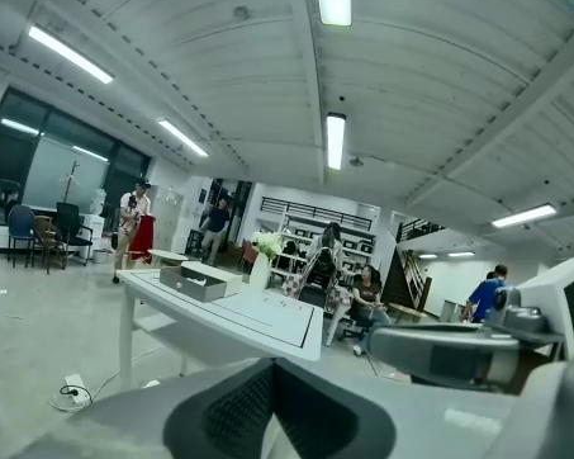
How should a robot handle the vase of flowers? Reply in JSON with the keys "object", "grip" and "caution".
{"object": "vase of flowers", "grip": "hold the body of the vase gently and keep it upright", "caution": "move slowly so it does not tip over, and avoid crushing the flowers"}
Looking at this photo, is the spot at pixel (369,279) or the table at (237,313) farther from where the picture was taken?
The spot at pixel (369,279) is further away.
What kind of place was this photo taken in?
It is a large indoor room, like an office or workshop, with a white ceiling and long bright lights.
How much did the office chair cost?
The photo can't show what the chair cost, so I can't tell.
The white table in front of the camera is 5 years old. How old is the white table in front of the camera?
The white table is 5 years old.
